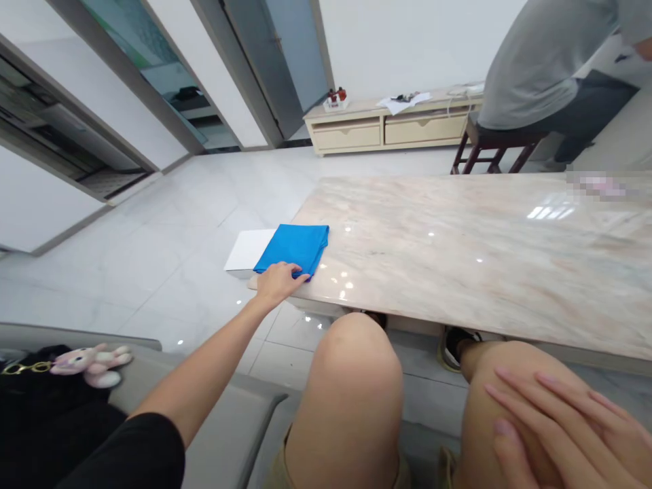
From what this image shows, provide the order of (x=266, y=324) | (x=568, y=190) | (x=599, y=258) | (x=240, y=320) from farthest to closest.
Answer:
(x=266, y=324) → (x=568, y=190) → (x=599, y=258) → (x=240, y=320)

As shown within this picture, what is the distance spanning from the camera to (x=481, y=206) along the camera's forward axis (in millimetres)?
637

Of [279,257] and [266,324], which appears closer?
[279,257]

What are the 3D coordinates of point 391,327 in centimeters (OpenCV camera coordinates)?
(24.9, 42.1, 79.3)

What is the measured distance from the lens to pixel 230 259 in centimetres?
111.9

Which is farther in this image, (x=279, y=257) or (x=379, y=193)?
(x=379, y=193)

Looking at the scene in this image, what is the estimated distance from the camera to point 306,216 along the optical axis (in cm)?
78.9

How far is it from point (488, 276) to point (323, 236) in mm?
440

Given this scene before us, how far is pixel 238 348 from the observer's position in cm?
34.5

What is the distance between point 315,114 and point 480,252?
1.902 metres

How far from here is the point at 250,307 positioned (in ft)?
1.358

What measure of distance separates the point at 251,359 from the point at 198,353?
72.1 cm

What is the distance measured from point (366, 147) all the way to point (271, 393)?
2179 mm

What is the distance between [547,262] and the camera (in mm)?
479

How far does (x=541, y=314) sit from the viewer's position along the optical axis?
15.68 inches

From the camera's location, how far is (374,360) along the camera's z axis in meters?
0.242

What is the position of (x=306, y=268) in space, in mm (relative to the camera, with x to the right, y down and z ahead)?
(-53, 87, 585)

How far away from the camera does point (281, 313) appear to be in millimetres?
983

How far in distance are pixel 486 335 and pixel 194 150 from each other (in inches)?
153.06

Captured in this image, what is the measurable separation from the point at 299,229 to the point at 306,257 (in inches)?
5.22

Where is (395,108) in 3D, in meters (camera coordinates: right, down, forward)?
(0.508, -1.318, 1.537)

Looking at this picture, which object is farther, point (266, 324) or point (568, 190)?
point (266, 324)

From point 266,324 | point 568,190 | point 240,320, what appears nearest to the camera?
point 240,320
